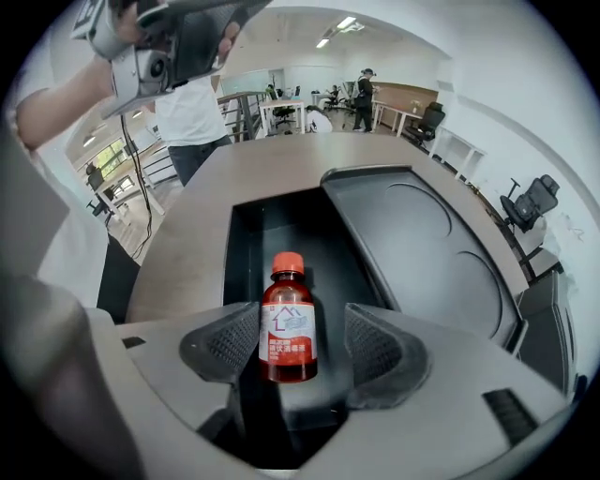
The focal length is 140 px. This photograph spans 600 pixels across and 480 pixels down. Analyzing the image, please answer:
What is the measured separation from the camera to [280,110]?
2942 millimetres

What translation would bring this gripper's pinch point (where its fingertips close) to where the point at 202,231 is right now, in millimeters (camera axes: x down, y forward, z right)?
(-62, 105, -159)

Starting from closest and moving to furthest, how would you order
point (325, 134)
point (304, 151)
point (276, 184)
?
point (276, 184) → point (304, 151) → point (325, 134)

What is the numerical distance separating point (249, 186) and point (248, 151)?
21.8 cm

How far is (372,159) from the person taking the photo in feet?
1.053

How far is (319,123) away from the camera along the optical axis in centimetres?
233.0

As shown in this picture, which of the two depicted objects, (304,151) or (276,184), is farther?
(304,151)

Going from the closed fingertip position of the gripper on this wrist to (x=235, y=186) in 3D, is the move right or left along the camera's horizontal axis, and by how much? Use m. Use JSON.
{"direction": "left", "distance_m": 0.134}

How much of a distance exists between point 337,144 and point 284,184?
0.262 m

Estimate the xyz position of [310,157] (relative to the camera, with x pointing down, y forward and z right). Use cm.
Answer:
(-20.0, 33.5, 2.4)

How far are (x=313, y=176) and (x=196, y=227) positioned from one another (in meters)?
0.244

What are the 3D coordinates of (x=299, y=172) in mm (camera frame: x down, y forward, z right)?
(-140, 294, -4)

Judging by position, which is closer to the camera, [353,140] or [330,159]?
[330,159]

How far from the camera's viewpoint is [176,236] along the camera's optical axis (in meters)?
0.209

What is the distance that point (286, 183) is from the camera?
0.886 ft

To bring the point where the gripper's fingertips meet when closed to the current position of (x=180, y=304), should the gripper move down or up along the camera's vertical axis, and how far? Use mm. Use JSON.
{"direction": "down", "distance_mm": 36}

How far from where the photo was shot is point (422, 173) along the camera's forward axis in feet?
0.910

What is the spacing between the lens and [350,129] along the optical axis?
3101mm

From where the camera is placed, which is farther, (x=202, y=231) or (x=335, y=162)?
(x=335, y=162)

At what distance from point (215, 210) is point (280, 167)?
0.576 ft

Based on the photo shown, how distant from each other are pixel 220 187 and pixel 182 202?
10.2 cm

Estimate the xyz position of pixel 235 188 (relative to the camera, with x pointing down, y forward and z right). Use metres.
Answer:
(-0.099, 0.274, -0.138)

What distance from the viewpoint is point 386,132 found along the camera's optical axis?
10.232ft

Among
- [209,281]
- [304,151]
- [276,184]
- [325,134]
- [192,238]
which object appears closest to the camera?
[209,281]

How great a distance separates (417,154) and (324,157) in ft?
1.139

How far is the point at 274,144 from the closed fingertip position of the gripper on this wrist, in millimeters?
479

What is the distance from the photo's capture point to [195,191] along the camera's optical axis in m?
0.287
